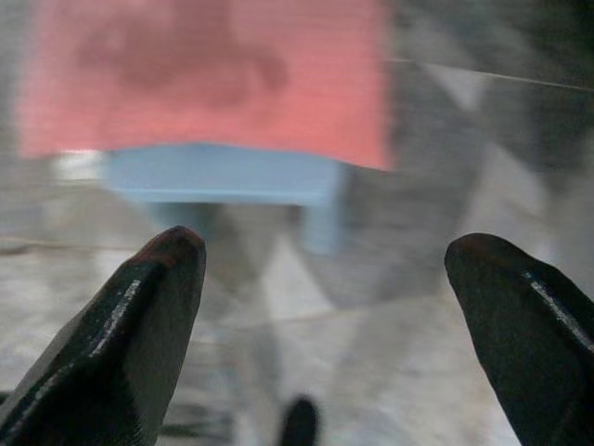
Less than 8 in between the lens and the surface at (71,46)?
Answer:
No.
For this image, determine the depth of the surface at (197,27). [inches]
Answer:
Roughly 15.1 in.
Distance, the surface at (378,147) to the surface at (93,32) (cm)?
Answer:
32.7 cm
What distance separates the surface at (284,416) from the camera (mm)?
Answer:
It's 654 mm away.
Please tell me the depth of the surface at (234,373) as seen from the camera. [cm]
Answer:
The depth is 67.5 cm.
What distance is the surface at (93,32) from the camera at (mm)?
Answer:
About 399 mm.
